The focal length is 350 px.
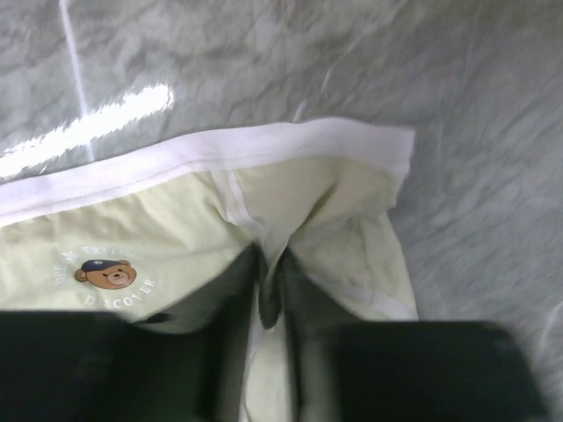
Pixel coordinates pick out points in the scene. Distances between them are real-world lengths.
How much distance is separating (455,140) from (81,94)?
0.150m

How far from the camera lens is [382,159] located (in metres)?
0.143

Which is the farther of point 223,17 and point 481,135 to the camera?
point 481,135

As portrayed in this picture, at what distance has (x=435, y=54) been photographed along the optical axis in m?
0.133

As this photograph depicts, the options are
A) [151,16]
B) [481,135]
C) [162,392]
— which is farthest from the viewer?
[481,135]

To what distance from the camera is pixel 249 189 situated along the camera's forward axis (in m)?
0.142

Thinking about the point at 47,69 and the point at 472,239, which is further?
the point at 472,239

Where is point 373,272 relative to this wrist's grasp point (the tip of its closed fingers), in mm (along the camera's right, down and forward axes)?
(48, 9, 6)

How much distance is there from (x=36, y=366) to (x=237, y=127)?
11.5 cm

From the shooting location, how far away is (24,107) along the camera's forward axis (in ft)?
0.416

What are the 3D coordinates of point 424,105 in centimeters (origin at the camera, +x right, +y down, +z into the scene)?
(5.9, -4.4, 13.9)

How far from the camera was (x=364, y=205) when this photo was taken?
0.475ft

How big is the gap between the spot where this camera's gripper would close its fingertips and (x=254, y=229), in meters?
0.013

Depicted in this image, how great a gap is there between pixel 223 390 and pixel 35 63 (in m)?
0.129

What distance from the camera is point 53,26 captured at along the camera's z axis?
0.119m

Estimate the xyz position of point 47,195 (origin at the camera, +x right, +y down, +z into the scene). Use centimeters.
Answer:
(-9.3, -0.7, 13.6)

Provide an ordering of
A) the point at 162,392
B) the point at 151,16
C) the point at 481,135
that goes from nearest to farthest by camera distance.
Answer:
the point at 162,392, the point at 151,16, the point at 481,135

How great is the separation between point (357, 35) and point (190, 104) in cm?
6.8

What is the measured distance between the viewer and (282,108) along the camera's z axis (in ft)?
0.443

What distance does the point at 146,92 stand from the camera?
129mm

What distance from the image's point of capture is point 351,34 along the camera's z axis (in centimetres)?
12.9

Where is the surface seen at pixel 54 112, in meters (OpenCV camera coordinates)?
(-0.085, -0.038, 0.128)

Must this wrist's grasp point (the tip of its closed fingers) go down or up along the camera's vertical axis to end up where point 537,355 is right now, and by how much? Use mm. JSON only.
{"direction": "down", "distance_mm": 61}

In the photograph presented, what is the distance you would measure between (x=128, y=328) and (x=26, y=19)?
135 millimetres

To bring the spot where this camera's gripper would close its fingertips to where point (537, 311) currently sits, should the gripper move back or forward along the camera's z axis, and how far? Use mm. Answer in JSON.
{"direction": "forward", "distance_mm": 29}

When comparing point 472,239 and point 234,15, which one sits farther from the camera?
point 472,239

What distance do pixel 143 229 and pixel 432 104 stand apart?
0.129 m
